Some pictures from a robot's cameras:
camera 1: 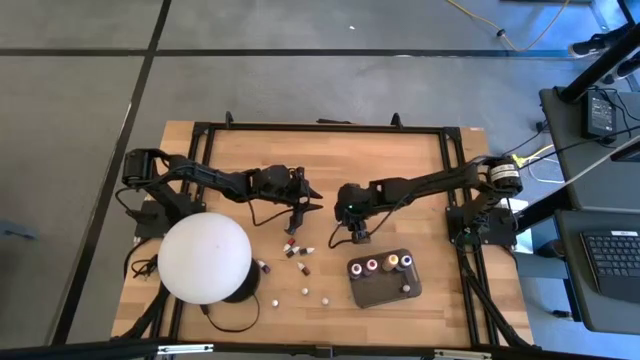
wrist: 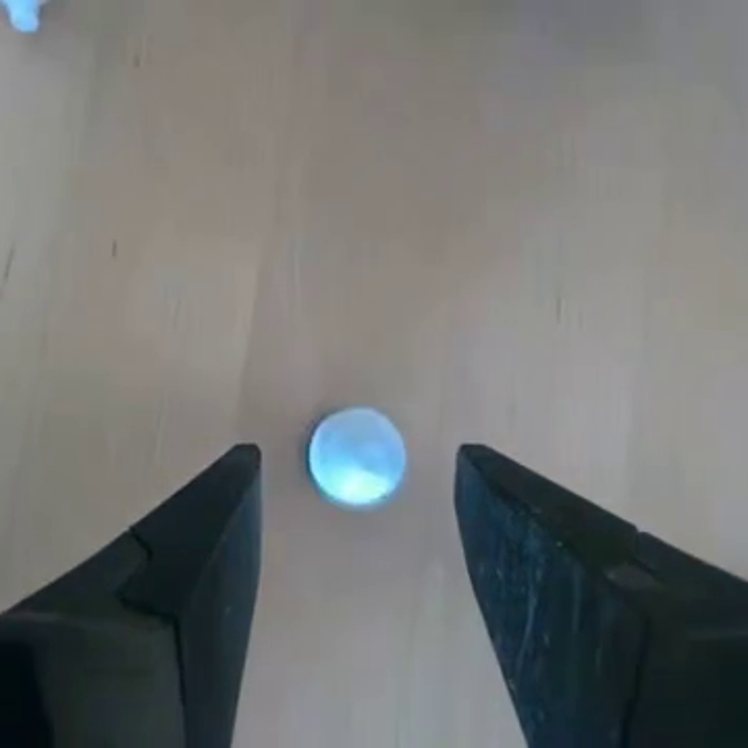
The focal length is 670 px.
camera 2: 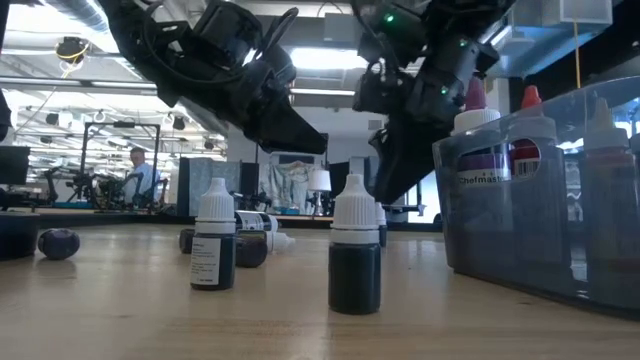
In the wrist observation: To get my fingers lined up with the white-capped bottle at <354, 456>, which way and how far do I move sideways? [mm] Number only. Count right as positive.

5

